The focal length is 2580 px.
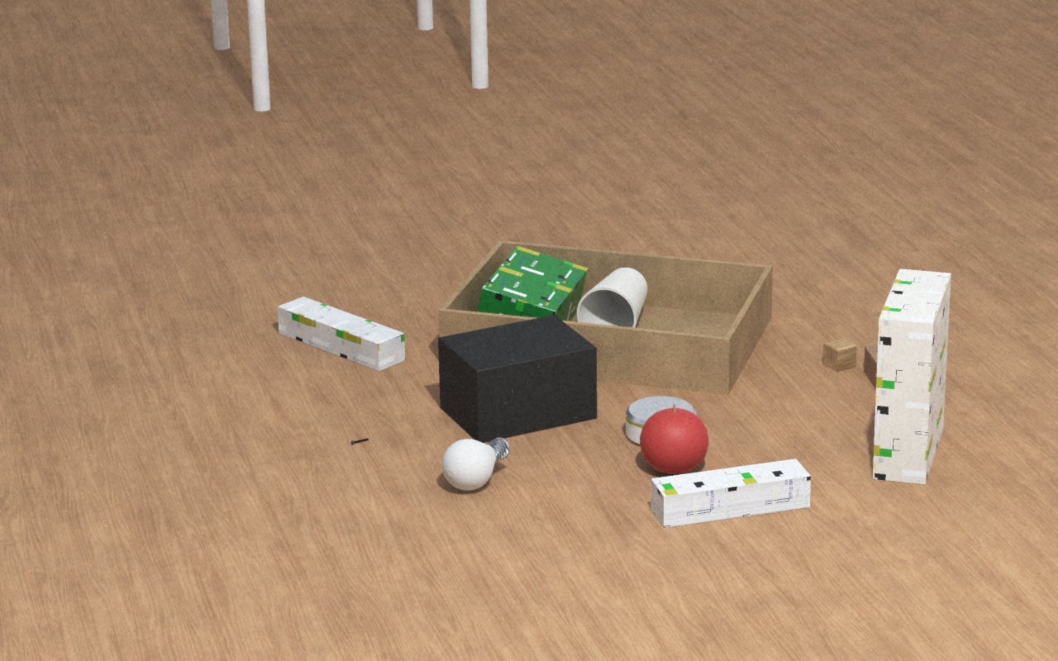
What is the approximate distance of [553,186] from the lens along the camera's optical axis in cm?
394.4

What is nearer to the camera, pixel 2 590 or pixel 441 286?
pixel 2 590

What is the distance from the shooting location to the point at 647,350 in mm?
3226

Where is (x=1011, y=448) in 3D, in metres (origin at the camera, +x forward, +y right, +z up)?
(3.061, 0.573, -0.140)

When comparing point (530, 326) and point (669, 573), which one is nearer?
point (669, 573)

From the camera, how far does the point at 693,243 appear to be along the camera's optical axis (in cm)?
370.8

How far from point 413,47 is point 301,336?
4.458ft

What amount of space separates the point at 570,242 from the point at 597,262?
0.24m

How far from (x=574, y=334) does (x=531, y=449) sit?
16.6 centimetres

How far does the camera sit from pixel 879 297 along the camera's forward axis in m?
3.51

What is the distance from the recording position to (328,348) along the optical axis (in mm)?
3359

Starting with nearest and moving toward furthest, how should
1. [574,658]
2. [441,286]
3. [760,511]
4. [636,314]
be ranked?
[574,658], [760,511], [636,314], [441,286]

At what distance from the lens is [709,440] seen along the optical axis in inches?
121.82

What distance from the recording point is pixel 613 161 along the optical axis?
404.6 centimetres

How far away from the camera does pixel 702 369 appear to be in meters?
3.21

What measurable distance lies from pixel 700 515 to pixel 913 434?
0.891ft

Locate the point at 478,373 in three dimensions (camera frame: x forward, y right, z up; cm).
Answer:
(306.1, -5.9, -5.2)
